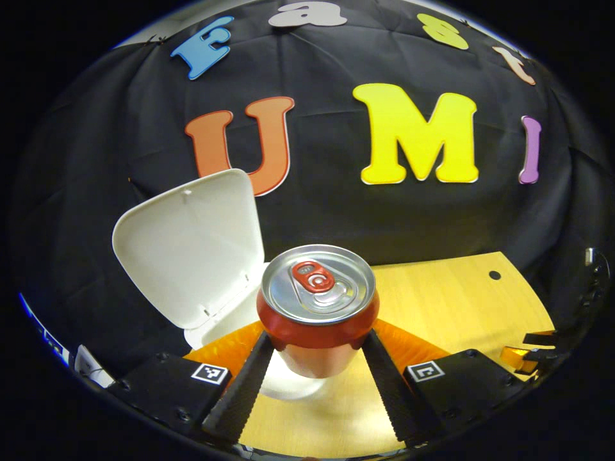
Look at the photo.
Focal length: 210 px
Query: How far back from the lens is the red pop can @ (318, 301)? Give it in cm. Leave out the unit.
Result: 9.2
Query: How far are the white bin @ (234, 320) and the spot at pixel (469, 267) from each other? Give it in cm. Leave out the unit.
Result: 75.3
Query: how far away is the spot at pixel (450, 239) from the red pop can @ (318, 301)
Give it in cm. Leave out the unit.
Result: 62.6
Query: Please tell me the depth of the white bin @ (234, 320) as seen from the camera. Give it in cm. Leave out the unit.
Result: 24.8
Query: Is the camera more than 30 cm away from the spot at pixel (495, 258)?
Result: Yes
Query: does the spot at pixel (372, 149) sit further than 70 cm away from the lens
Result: No
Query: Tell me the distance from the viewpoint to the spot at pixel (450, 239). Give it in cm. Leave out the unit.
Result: 53.2
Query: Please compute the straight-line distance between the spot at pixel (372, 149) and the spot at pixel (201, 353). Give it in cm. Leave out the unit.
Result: 48.8
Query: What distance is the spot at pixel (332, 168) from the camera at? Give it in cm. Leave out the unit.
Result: 45.0
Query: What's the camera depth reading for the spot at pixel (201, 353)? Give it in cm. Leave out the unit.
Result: 8.2
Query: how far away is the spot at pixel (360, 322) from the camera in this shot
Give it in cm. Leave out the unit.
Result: 9.3
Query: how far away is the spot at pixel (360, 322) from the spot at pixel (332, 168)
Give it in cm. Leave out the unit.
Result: 42.0
